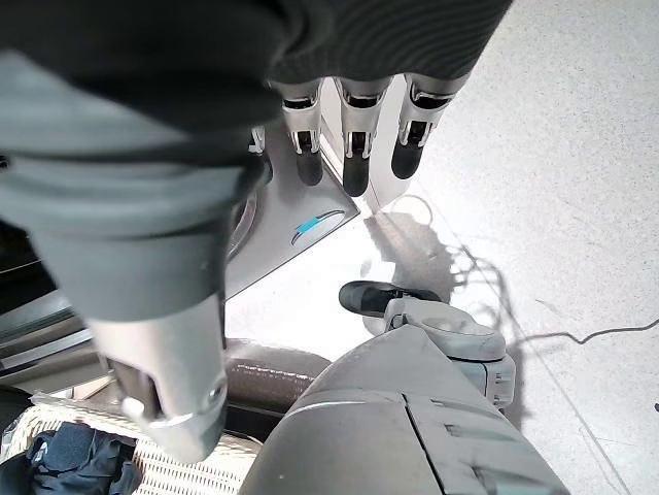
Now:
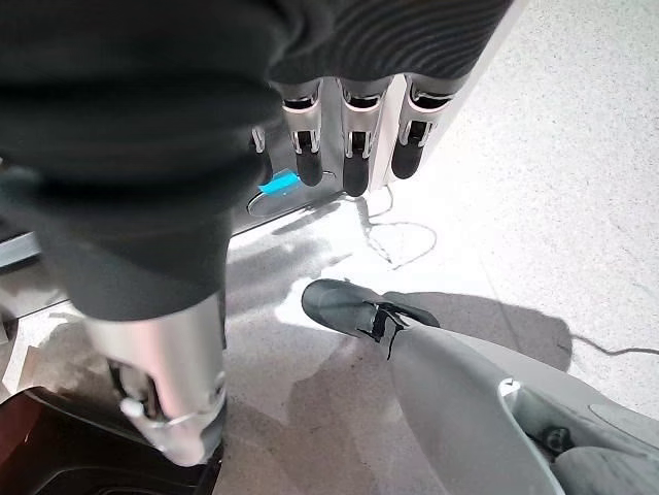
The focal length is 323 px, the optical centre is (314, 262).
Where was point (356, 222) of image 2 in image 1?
[370, 235]
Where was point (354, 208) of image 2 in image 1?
[367, 225]
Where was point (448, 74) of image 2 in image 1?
on the gripper
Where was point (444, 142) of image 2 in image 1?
[427, 165]
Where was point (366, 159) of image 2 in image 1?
on the gripper
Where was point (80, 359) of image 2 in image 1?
hidden
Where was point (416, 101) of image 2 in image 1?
on the gripper
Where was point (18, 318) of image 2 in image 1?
hidden
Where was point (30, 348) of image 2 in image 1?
hidden
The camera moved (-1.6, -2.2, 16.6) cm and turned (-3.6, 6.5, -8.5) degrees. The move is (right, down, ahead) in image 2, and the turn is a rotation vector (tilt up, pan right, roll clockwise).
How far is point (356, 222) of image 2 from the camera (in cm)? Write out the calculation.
Match in image 1: (370, 235)
Lens distortion: small
Corrected for the turn = (370, 235) rotated by (3.6, -6.5, 8.5) degrees = (338, 221)
Parallax in x = 338 - 356 = -18 px
Pixels from centre = 338 - 314 = 24 px
Depth = (focal length * move right - pixels from centre * move ahead) / parallax = (323 * (-1.6) - 24 * 16.6) / (-18) = (-516.8 - 398.4) / (-18) = -915.2 / (-18) = 50.8 cm
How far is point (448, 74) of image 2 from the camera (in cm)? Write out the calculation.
Match in image 1: it moves with the camera, so can't triangulate
Depth by eye ~ 9.2 cm
